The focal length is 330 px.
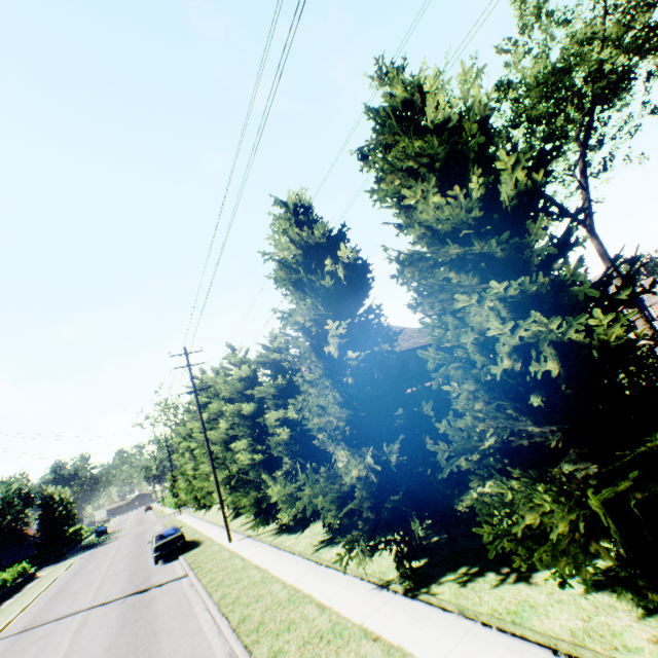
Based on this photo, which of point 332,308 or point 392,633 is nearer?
point 392,633

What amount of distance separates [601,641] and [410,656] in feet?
9.40

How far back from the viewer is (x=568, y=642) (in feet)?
15.7

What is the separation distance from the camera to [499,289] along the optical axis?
196 inches

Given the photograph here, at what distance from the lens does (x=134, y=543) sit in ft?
113

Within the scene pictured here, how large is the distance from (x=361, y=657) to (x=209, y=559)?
13.6 m

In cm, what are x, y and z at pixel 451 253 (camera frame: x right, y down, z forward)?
(210, -129, 564)

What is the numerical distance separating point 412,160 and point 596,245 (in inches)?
822

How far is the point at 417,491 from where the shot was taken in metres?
8.09

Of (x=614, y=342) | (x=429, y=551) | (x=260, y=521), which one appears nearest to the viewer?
(x=614, y=342)

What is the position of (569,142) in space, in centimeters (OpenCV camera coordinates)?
(1644, -1278, 2253)

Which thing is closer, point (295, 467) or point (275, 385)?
point (295, 467)

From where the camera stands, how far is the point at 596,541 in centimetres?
414

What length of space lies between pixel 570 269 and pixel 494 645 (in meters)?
5.87

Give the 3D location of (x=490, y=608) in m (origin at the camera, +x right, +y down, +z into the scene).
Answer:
(3.02, 5.21, 6.14)

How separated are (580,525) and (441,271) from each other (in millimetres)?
4133

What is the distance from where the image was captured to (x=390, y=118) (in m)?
7.24

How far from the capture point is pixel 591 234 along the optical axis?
20.5 metres

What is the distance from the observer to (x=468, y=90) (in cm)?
607

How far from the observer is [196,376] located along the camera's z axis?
29672mm

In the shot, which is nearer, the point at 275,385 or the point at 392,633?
the point at 392,633

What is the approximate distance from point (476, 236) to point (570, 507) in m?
4.16

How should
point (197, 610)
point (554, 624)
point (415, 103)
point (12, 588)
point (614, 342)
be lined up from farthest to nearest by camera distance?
point (12, 588) → point (197, 610) → point (415, 103) → point (554, 624) → point (614, 342)
